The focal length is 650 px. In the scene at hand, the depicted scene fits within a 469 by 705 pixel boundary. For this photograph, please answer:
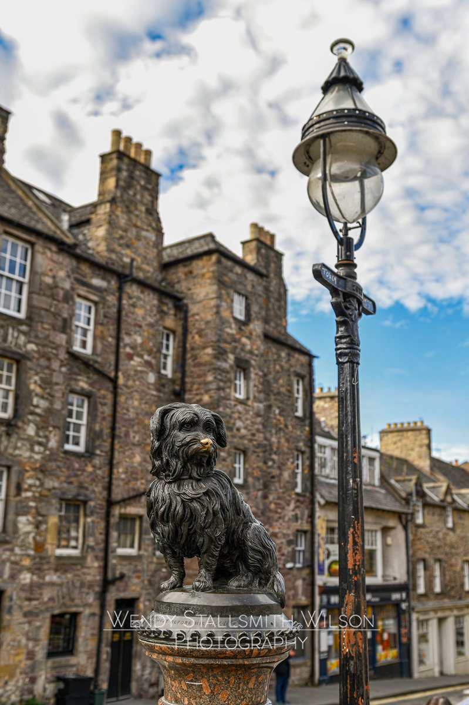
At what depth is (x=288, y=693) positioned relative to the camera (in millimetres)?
20031

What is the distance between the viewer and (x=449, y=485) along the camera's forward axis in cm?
3241

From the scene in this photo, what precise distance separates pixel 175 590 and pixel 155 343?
15551 mm

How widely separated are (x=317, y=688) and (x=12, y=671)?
11585 millimetres

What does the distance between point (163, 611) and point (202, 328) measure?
53.5 feet

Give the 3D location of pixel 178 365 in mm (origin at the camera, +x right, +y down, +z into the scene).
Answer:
(-1710, 387, 19875)

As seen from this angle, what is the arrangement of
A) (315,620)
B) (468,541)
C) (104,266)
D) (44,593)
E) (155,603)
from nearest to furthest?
(155,603) → (44,593) → (104,266) → (315,620) → (468,541)

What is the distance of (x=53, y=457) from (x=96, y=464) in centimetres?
147

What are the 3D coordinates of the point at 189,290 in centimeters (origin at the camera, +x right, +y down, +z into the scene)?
(-142, -194, 2033)

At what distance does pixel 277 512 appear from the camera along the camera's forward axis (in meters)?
22.0

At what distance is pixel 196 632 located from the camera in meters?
3.31

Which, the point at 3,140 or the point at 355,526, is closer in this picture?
the point at 355,526

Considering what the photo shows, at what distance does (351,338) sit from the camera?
434cm

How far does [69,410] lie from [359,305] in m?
12.8

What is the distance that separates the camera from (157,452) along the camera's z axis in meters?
3.75

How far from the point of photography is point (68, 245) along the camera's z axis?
16375mm

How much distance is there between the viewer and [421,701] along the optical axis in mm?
20297

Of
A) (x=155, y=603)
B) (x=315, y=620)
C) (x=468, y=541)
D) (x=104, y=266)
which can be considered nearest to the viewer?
(x=155, y=603)

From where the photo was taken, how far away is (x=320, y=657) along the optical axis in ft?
72.9

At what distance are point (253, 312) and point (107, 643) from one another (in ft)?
35.1

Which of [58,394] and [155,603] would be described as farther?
[58,394]

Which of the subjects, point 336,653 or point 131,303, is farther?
point 336,653

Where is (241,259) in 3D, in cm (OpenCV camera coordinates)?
(23, -304, 2117)
